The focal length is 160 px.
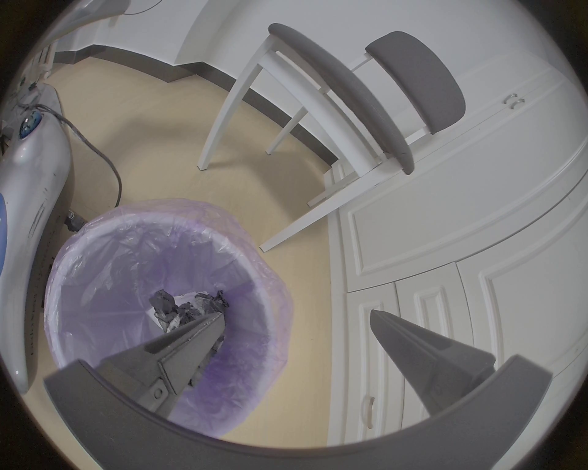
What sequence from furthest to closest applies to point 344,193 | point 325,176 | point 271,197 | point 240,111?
point 325,176, point 240,111, point 271,197, point 344,193

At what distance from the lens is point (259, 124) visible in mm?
787

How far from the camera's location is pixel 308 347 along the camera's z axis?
44.5 centimetres

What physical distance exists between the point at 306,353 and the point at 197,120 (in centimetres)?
95.1

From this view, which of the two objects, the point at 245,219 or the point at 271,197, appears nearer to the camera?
the point at 245,219

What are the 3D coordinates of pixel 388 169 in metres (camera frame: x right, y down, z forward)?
(0.155, -0.108, 0.227)

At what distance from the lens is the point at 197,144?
46.3 cm

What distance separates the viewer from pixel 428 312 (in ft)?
1.021

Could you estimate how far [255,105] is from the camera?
818mm

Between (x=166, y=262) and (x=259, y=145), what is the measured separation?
71.4 cm

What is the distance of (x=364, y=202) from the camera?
64.5 centimetres

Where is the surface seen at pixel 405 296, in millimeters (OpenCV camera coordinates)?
(317, 174, 380)

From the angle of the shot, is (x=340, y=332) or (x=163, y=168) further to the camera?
(x=340, y=332)

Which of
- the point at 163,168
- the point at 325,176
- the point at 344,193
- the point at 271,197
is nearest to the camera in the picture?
the point at 344,193

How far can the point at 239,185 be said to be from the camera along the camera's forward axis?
527 millimetres

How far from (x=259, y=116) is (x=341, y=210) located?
0.754 metres

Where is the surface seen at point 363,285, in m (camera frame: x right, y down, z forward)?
(0.239, 0.171, 0.505)

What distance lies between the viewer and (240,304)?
0.570 ft

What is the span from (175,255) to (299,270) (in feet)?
1.441

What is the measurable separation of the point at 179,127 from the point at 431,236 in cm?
91.7

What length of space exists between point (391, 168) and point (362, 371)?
0.545 m

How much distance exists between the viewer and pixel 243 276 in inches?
6.81
